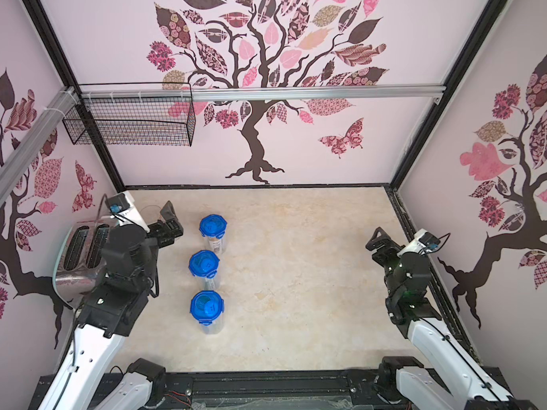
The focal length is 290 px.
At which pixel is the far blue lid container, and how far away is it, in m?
(214, 227), 0.922 m
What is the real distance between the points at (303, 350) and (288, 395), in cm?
12.5
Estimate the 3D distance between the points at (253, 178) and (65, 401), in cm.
99.3
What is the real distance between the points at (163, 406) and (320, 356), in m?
0.435
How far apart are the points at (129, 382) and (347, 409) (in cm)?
53.4
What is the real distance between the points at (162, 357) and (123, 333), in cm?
41.5
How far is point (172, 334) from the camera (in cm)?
85.9
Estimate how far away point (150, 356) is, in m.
0.817
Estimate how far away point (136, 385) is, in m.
0.610
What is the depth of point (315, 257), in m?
1.026
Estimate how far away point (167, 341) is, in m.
0.849
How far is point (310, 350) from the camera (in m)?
0.824
